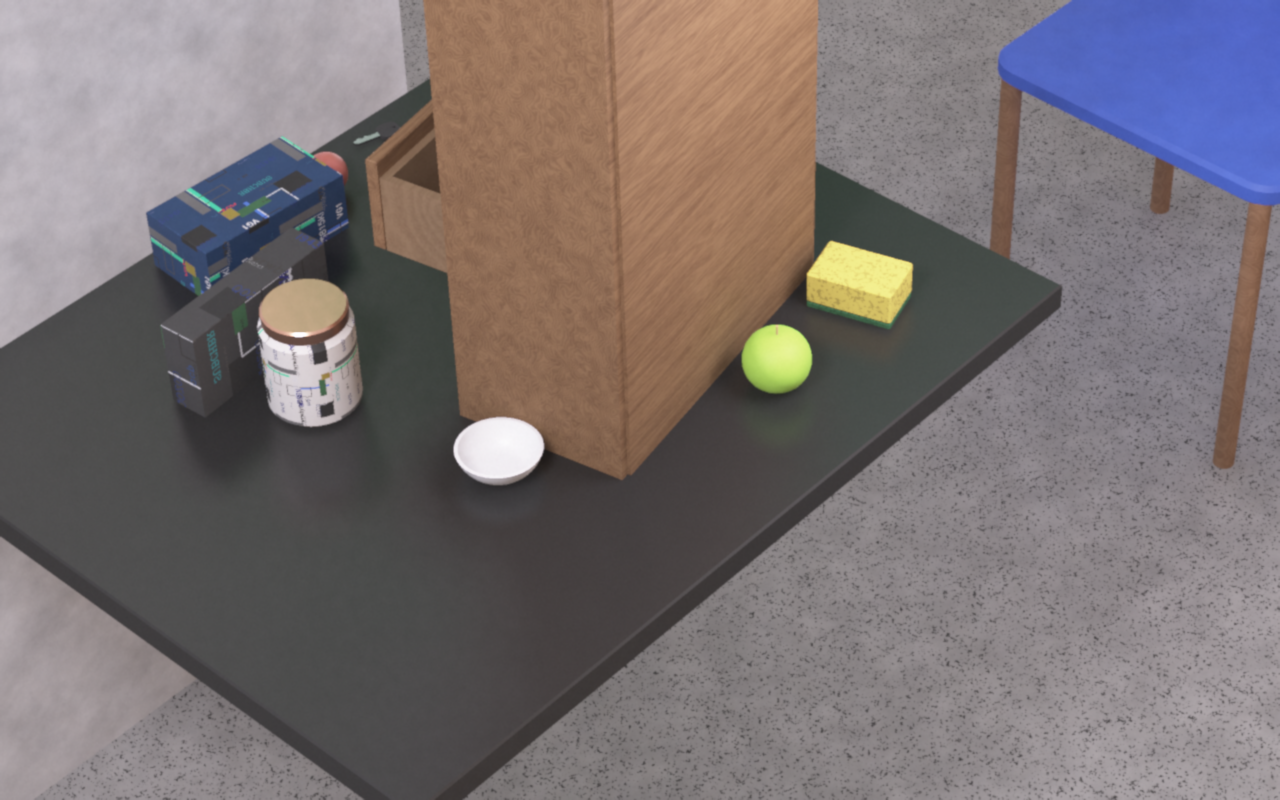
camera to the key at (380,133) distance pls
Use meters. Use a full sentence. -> As far as I can tell, the key at (380,133) is 2.98m from the camera.
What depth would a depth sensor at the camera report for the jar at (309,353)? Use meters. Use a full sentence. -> The jar at (309,353) has a depth from the camera of 2.59m.
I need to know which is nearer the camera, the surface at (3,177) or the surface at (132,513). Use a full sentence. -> The nearer to the camera, of the surface at (3,177) and the surface at (132,513), is the surface at (132,513).
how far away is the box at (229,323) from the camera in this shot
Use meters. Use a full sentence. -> The depth of the box at (229,323) is 2.64m.
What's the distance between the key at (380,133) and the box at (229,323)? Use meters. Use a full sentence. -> A straight line from the key at (380,133) to the box at (229,323) would be 0.41m long.
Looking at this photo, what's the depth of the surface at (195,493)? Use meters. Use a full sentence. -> The distance from the camera to the surface at (195,493) is 2.60m.
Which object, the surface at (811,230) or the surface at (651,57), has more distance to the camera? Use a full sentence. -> Of the surface at (811,230) and the surface at (651,57), the one farther from the camera is the surface at (811,230).
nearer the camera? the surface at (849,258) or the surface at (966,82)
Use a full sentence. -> Of the surface at (849,258) and the surface at (966,82), the camera is closer to the surface at (849,258).
